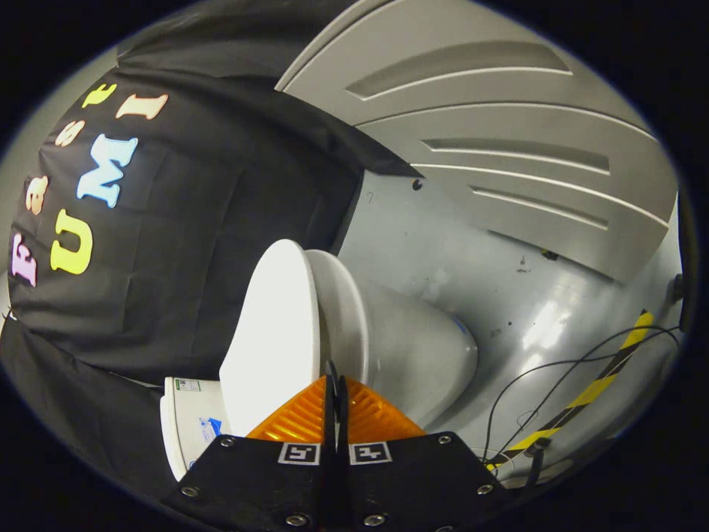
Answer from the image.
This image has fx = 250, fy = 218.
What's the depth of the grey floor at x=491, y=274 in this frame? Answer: It's 52.6 cm away.
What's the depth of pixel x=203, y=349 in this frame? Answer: It's 92.1 cm away.
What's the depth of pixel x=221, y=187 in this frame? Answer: It's 85.3 cm away.
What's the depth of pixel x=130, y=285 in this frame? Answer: It's 72.4 cm away.
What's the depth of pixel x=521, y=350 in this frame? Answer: It's 40.0 cm away.
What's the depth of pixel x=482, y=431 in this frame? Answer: It's 36.6 cm away.
